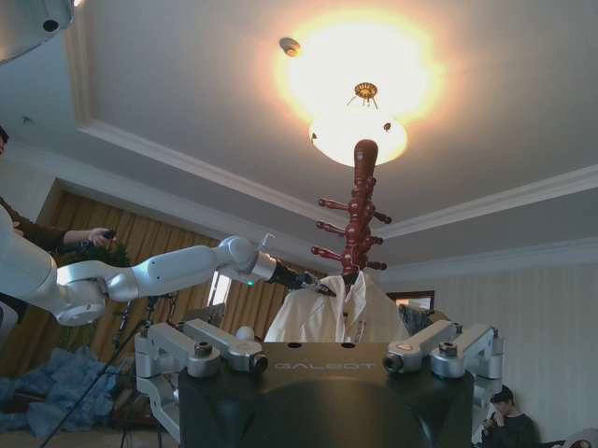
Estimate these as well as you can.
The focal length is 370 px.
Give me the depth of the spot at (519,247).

approx. 3.86 meters

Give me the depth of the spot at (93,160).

approx. 3.97 meters

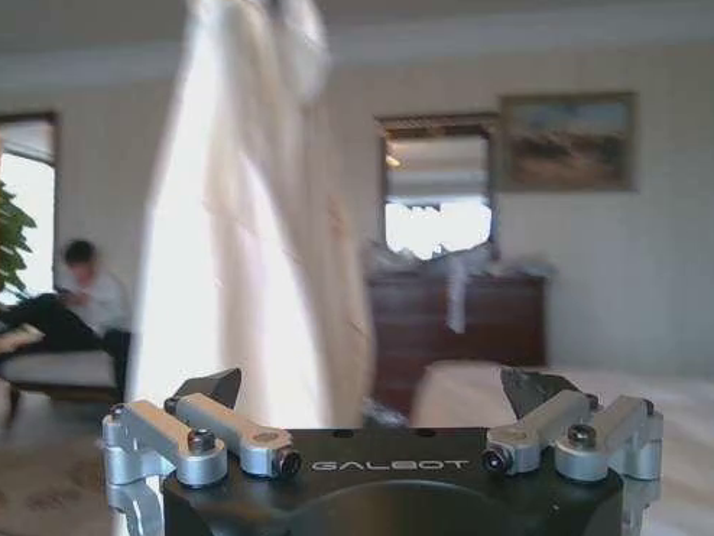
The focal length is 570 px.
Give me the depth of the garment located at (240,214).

approx. 0.45 meters

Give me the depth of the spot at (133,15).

approx. 3.42 meters

